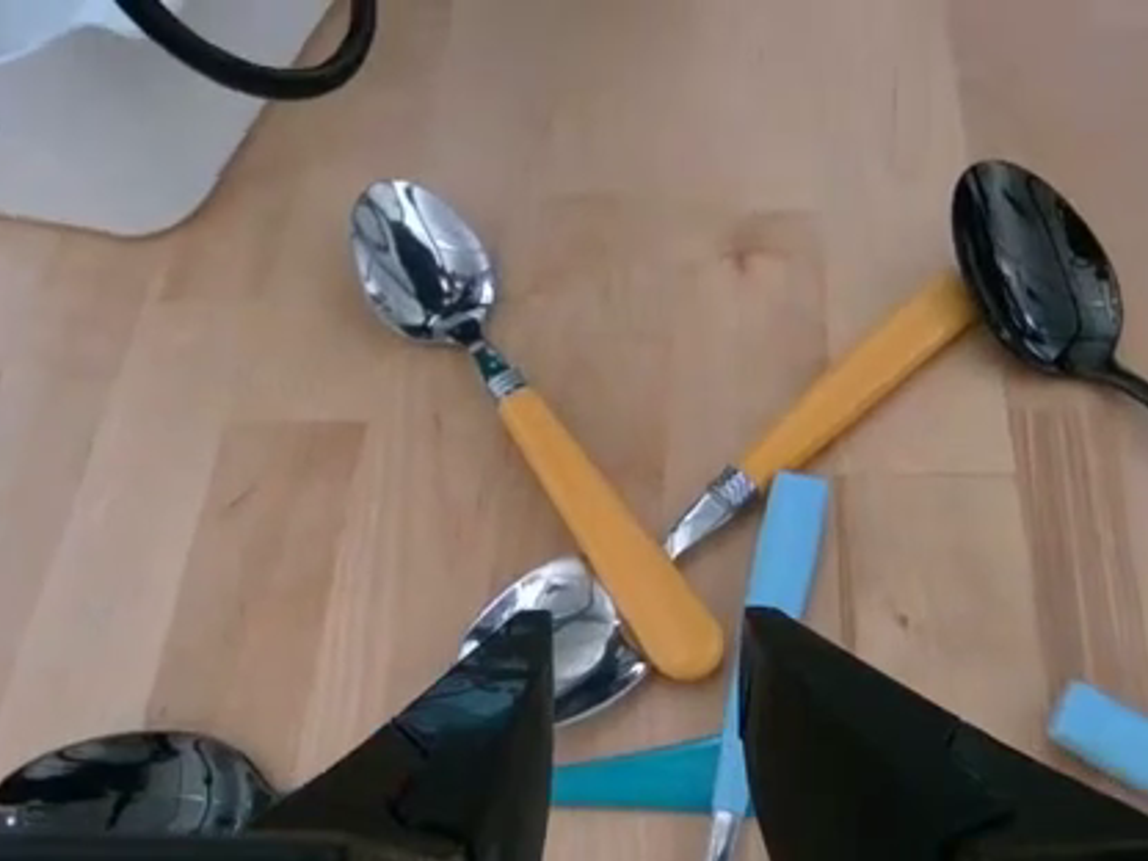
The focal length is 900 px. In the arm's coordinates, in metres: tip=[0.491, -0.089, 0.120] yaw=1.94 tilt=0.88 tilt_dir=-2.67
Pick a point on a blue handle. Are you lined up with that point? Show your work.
Blue handle: at (774, 564)
Spot straight below the gripper: (661, 835)
Offset right in the picture ≈ 0.031 m
Offset up in the picture ≈ 0.062 m
Picture right, in the arm's axes = (cos(yaw), sin(yaw)) = (cos(1.94), sin(1.94)) = (-0.361, 0.933)
Picture up, in the arm's axes = (-sin(yaw), cos(yaw)) = (-0.933, -0.361)
Move = offset right × picture right + offset up × picture up = 0.031 × (-0.361, 0.933) + 0.062 × (-0.933, -0.361) = (-0.069, 0.007) m
New position = tip + move = (0.491, -0.089) + (-0.069, 0.007) = (0.422, -0.082) m
Distance to move = √((-0.069)² + 0.007²) = 0.069 m
Lined up (within 0.02 m)? 0.069 ≥ 0.02, so no
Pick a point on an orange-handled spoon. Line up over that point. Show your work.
Orange-handled spoon: at (506, 401)
Spot straight below the gripper: (661, 835)
Offset right in the picture ≈ -0.038 m
Offset up in the picture ≈ 0.118 m
Picture right, in the arm's axes = (cos(yaw), sin(yaw)) = (cos(1.94), sin(1.94)) = (-0.361, 0.933)
Picture up, in the arm's axes = (-sin(yaw), cos(yaw)) = (-0.933, -0.361)
Move = offset right × picture right + offset up × picture up = -0.038 × (-0.361, 0.933) + 0.118 × (-0.933, -0.361) = (-0.096, -0.078) m
New position = tip + move = (0.491, -0.089) + (-0.096, -0.078) = (0.395, -0.167) m
Distance to move = √((-0.096)² + (-0.078)²) = 0.124 m
Lined up before moving (within 0.02 m)? 0.124 ≥ 0.02, so no
